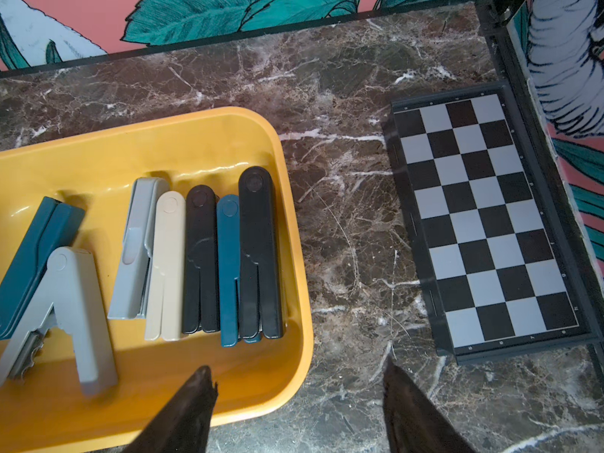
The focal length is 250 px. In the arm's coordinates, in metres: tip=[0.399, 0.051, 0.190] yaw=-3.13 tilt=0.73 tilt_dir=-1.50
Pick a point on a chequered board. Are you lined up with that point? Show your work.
Chequered board: at (501, 285)
Where the gripper would land if lowered vertically: (303, 341)
Error right in the picture ≈ 0.181 m
Error up in the picture ≈ 0.044 m
Picture right, in the arm's axes = (cos(yaw), sin(yaw)) = (cos(-3.13), sin(-3.13)) = (-1.000, -0.012)
Picture up, in the arm's axes = (-sin(yaw), cos(yaw)) = (0.012, -1.000)
Move = error right × picture right + error up × picture up = 0.181 × (-1.000, -0.012) + 0.044 × (0.012, -1.000) = (-0.180, -0.046) m
Goal = tip + move = (0.399, 0.051) + (-0.180, -0.046) = (0.219, 0.005) m
Length of the move = √((-0.180)² + (-0.046)²) = 0.186 m
Lined up (within 0.02 m)? 0.186 ≥ 0.02, so no
